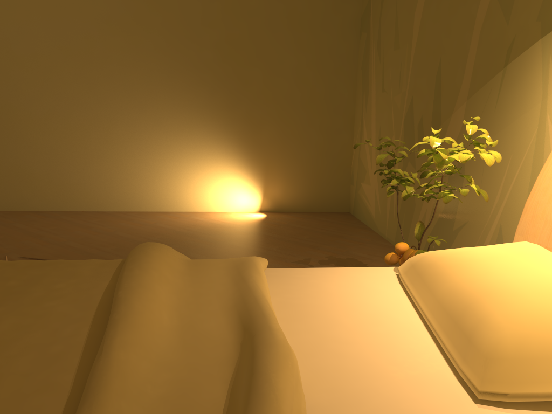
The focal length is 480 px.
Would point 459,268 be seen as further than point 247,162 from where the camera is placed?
No

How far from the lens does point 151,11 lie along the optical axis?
161 inches

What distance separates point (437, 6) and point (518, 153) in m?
1.24

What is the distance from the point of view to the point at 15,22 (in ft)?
13.1

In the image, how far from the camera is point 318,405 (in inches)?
36.4

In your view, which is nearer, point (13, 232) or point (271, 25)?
point (13, 232)

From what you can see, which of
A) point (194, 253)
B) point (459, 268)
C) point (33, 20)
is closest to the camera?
point (459, 268)

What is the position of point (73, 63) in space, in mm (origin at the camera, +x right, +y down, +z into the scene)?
(-1740, -1232, 4100)

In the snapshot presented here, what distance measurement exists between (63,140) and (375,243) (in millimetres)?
2829

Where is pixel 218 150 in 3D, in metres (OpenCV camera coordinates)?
(-0.53, -0.52, 4.41)

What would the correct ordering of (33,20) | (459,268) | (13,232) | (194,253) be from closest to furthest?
(459,268), (194,253), (13,232), (33,20)

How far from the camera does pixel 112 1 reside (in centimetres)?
405

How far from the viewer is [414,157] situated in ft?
10.4

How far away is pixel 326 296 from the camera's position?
1.48 metres

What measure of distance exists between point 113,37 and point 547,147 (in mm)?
3522

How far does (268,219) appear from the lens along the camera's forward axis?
14.0 feet

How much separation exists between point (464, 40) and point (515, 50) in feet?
1.55

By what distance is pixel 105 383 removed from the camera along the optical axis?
804 millimetres

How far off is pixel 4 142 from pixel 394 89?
3.31 metres

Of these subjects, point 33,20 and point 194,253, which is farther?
point 33,20

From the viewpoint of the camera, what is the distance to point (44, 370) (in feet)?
3.10

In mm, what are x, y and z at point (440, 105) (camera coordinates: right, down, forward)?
(974, -598, 2827)

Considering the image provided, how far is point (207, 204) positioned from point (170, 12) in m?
1.72
